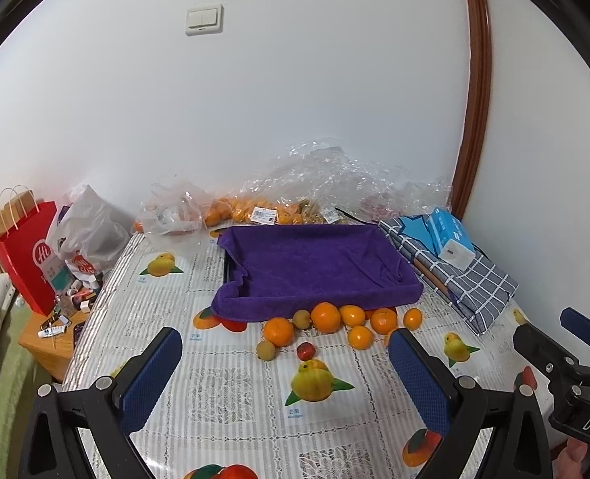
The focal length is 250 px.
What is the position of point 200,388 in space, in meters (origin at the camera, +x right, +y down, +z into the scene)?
(-0.114, 0.179, 0.244)

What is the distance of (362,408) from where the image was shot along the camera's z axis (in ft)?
0.78

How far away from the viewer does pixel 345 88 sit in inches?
21.59

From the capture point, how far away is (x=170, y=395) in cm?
22.8

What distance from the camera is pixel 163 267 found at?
16.75 inches

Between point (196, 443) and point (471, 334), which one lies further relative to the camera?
point (471, 334)

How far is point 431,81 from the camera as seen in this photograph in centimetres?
54.1

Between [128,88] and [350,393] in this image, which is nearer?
[350,393]

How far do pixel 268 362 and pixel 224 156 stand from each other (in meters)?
0.50

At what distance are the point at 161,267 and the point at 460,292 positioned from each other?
0.56m

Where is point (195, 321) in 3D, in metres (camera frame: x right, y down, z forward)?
(-0.149, 0.121, 0.335)

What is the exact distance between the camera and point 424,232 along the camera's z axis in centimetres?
55.8

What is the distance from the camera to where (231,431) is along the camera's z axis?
0.671 feet

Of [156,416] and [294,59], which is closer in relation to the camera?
[156,416]

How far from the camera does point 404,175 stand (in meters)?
0.69

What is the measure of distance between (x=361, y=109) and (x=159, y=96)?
1.712 ft

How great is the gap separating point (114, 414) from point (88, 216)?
1.995 ft
